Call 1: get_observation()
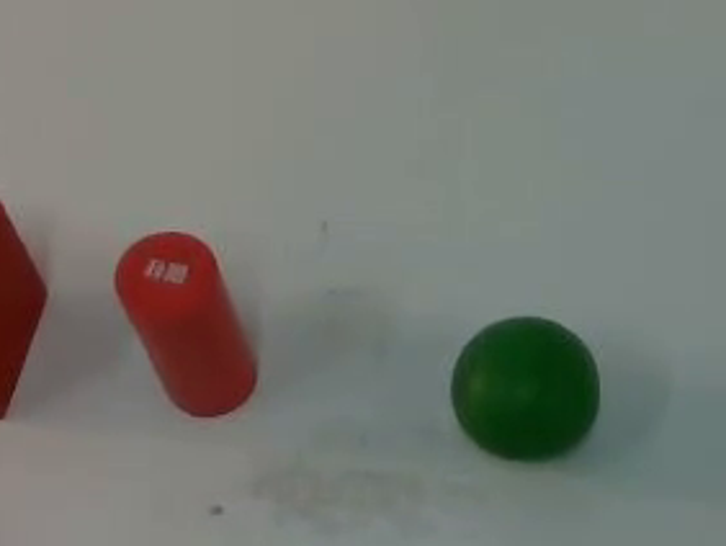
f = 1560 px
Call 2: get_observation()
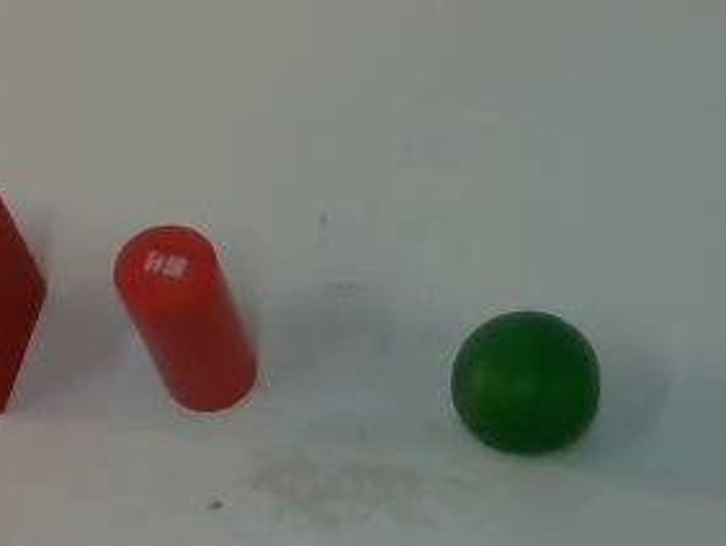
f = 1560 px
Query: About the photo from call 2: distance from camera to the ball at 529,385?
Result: 45.5 cm
